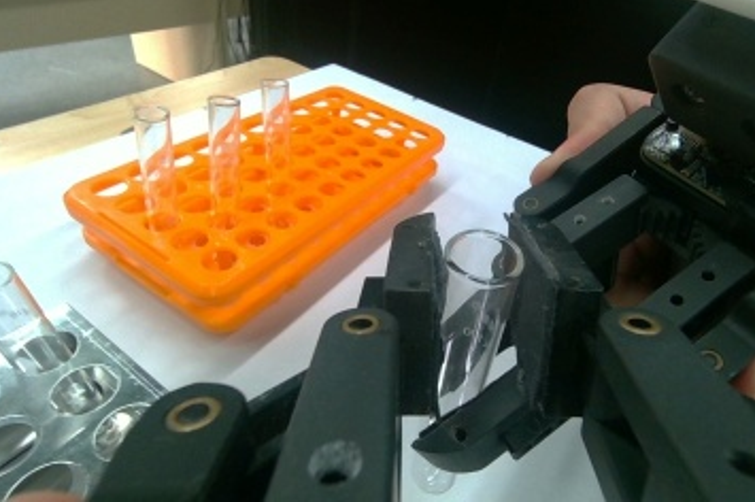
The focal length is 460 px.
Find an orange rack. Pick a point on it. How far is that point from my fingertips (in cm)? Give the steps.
Where the fingertips would meet: at (465, 255), depth ~ 11.2 cm
Orange rack: at (220, 269), depth ~ 24.5 cm
Forward = object depth - fingertip depth = 24.5 - 11.2 = 13.3 cm
Right of the fingertips ~ -11.9 cm
Down from the fingertips ~ 1.0 cm
Distance = sqrt(forward**2 + right**2 + down**2) = sqrt(13.3**2 + (-11.9)**2 + 1.0**2) = 17.9 cm
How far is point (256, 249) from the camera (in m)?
0.25
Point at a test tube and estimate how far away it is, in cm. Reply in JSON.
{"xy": [152, 113], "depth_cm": 20.8}
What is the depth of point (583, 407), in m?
0.08
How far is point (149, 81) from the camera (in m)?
1.89
